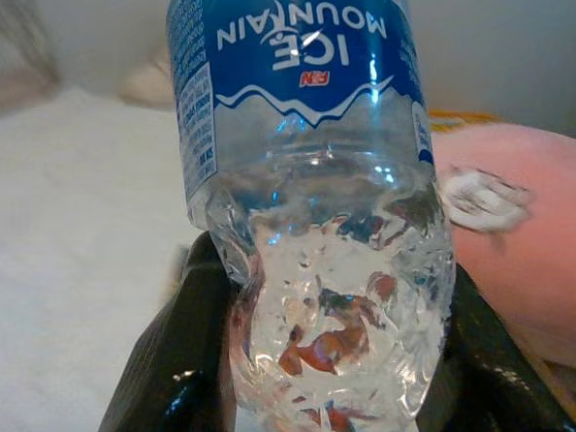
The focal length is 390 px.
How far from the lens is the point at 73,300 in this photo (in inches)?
13.03

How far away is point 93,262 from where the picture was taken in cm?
38.0

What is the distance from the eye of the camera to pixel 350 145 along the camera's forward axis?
0.223 ft

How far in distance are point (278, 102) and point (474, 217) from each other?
0.28 metres

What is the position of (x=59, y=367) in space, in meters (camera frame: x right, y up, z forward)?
(-0.161, -0.107, 0.276)

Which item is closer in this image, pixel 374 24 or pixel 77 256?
pixel 374 24

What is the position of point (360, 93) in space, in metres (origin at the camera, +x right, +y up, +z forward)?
(0.013, 0.021, 0.069)

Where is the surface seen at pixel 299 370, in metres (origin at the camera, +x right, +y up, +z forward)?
(0.002, -0.030, 0.076)

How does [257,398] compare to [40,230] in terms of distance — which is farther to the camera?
[40,230]

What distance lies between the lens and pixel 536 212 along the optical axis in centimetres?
30.4

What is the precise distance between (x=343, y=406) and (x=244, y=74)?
6.5cm

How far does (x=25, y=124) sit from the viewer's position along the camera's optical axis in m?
0.79

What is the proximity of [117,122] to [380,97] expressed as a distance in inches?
34.72

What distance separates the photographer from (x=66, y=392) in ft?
0.86

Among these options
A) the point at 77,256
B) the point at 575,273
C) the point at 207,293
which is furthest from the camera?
the point at 77,256

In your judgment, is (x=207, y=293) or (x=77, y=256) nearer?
(x=207, y=293)

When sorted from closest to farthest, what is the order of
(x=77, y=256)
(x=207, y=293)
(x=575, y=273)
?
(x=207, y=293) < (x=575, y=273) < (x=77, y=256)

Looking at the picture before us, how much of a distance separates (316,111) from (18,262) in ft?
1.32

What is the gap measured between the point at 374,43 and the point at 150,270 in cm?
35.1

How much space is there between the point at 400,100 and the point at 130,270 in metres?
0.35

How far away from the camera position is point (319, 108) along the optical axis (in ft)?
0.22

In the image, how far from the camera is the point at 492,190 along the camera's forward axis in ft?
1.07

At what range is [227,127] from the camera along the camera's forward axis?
0.07m
